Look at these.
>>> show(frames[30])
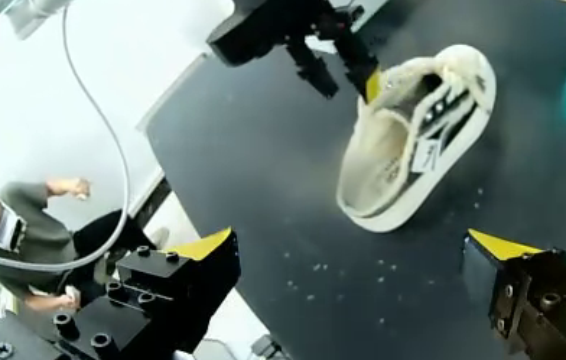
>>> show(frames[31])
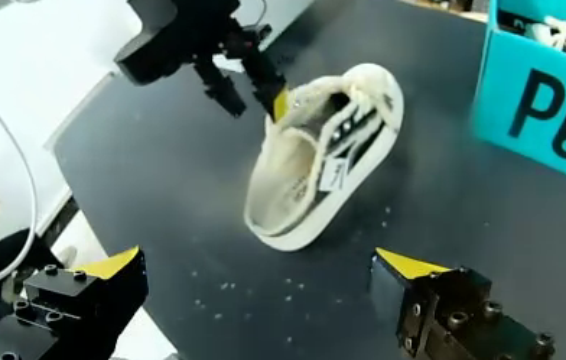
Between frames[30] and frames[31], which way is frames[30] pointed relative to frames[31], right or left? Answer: left
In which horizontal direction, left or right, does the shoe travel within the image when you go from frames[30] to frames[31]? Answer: left
